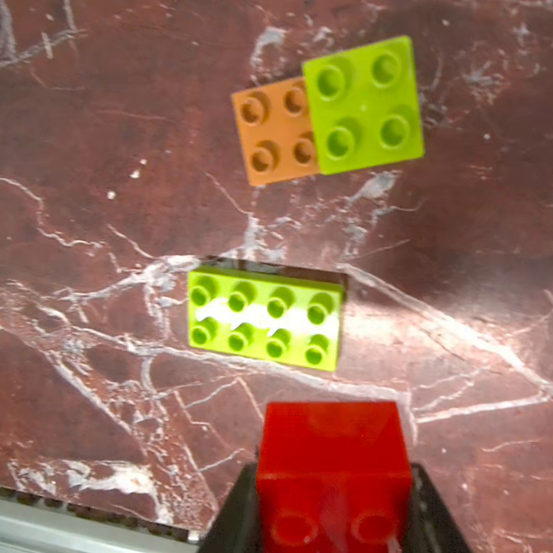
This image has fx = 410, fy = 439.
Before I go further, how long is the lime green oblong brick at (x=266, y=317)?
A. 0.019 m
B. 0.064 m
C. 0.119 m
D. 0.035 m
B
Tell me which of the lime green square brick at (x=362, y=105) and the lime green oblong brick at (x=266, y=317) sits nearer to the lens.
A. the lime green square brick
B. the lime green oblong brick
A
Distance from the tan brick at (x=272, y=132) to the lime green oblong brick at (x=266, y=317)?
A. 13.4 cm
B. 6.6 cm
B
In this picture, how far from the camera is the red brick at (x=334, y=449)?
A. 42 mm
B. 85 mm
B
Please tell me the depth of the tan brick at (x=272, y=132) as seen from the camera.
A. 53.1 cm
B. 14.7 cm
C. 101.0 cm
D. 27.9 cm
B
